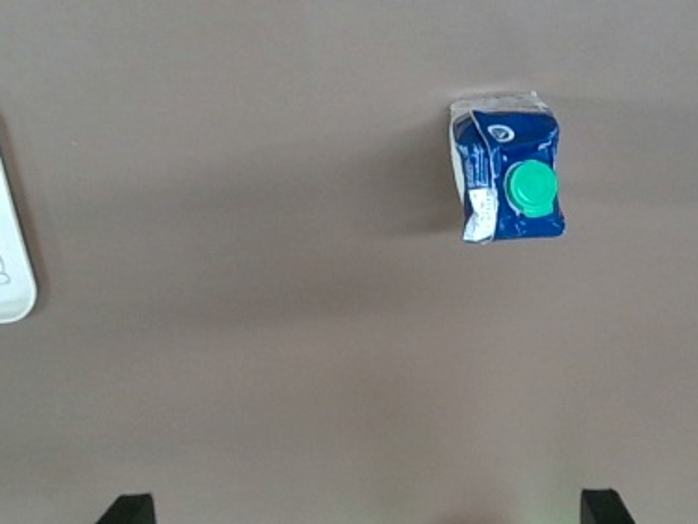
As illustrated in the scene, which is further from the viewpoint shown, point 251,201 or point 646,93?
point 251,201

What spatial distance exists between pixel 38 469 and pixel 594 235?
24.66 inches

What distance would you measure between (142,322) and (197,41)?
27.6 centimetres

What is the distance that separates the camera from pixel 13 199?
705mm

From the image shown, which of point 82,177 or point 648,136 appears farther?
point 82,177

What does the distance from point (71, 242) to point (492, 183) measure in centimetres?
44.8

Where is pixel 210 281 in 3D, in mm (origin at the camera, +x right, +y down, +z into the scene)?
(-131, 18, 703)

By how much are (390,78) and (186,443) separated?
0.426 metres

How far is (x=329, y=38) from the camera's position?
2.021 ft

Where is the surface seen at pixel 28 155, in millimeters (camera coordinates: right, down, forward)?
(-295, -100, 690)

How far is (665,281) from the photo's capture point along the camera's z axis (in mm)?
637

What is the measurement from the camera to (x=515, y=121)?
0.455 meters

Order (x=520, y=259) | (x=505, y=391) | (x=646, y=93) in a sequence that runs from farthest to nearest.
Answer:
(x=505, y=391)
(x=520, y=259)
(x=646, y=93)

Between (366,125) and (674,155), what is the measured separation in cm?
27.2

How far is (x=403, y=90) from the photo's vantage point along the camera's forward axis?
2.036 ft

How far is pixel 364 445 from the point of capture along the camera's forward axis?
0.735 metres

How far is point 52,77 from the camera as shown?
0.663 m

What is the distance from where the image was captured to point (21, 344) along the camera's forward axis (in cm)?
75.5

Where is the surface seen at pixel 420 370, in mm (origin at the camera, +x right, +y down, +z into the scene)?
(70, 105, 701)

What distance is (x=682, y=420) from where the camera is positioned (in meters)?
0.677

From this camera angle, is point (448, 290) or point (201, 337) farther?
point (201, 337)

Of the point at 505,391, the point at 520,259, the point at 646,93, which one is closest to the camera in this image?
the point at 646,93

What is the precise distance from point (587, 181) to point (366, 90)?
21.1 centimetres
